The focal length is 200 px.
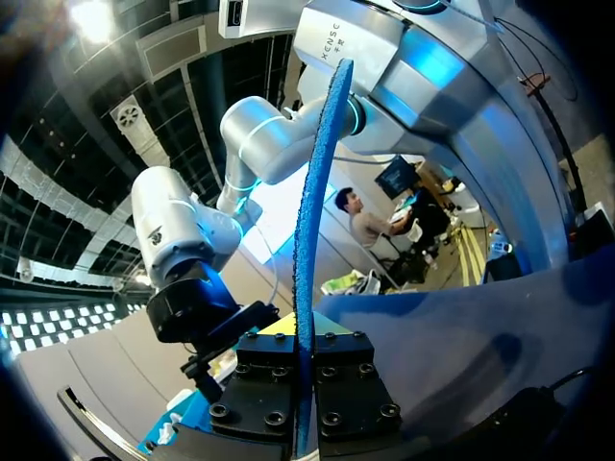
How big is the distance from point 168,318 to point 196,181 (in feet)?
19.179

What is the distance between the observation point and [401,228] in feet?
5.608

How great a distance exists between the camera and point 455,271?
1.355 meters

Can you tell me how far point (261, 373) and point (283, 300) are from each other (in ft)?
7.393

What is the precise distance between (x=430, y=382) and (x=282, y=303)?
213.7cm

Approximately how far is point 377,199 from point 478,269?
162.1cm

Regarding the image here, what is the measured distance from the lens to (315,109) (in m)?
0.381

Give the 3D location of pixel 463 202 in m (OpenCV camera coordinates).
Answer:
(1.414, -0.298, 1.401)

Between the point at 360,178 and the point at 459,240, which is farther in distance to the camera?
the point at 360,178

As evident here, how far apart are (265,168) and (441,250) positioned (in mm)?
2094

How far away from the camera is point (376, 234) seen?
178.8 cm

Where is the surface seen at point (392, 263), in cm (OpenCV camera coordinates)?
(94.1, 30.7, 205.3)

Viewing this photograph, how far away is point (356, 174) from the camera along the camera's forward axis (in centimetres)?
254.1

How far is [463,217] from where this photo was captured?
1.533 meters

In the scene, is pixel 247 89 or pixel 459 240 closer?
pixel 459 240

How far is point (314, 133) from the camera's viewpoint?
0.368 meters

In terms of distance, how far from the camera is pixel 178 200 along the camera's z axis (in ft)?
0.754

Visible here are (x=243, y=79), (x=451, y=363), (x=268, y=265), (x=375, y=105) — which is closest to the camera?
(x=451, y=363)

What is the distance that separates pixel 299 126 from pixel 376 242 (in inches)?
65.45

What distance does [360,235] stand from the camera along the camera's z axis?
184.6 centimetres

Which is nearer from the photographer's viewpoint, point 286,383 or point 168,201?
point 286,383

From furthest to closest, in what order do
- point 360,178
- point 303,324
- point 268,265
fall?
1. point 360,178
2. point 268,265
3. point 303,324

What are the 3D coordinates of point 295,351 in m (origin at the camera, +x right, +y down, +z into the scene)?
(-0.004, 0.048, 0.073)
